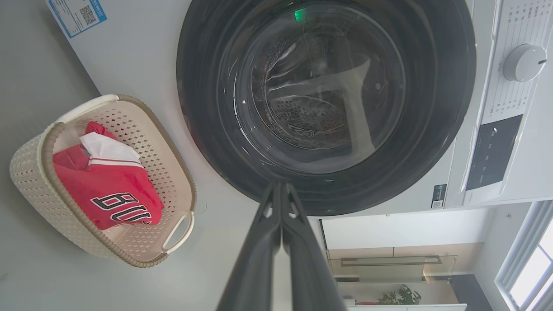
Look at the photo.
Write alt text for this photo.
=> A sideways view of a gripper in front of a white front-loading machine, beside a beige basket holding a red and white garment.
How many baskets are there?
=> There is one basket.
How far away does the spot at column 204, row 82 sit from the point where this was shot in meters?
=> 0.363m
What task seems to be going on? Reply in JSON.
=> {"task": "loading laundry into a washing machine"}
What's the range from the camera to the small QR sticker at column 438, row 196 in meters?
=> 0.417m
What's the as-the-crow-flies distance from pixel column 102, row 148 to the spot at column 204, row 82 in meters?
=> 0.209m
